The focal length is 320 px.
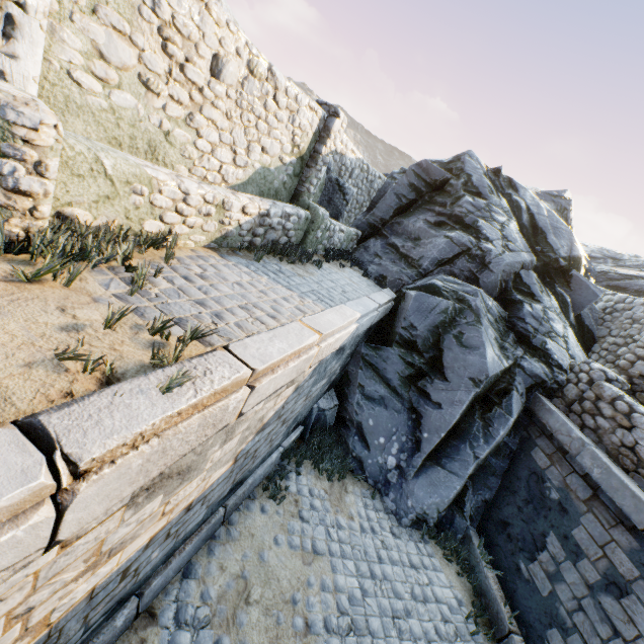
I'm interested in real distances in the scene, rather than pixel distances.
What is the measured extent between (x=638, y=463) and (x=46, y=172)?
8.76 meters

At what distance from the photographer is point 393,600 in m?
5.20

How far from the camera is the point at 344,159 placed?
360 inches

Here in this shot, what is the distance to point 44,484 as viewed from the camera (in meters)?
1.37

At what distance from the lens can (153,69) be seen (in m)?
3.89

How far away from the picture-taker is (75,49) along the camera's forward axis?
3.21 metres

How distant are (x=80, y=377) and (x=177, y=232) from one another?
2.98m

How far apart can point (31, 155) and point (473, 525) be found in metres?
9.08

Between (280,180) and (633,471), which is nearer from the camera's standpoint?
(633,471)

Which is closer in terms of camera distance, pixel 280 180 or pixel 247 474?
pixel 247 474

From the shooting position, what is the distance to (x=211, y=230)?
16.6 feet

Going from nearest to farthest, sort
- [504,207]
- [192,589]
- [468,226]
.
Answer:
1. [192,589]
2. [468,226]
3. [504,207]

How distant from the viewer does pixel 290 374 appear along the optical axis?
3520 mm

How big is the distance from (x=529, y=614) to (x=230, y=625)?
4905 mm

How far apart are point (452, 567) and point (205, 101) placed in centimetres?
915

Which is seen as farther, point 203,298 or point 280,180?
point 280,180

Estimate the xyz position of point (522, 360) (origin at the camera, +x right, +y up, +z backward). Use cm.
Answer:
(460, -89, -740)

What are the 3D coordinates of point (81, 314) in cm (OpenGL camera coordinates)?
(-186, 6, -251)

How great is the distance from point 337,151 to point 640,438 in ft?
28.7

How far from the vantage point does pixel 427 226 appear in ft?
31.1

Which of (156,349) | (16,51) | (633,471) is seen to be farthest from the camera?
(633,471)

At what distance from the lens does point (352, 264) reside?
984cm

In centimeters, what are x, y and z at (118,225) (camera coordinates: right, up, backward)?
(-231, 110, -369)
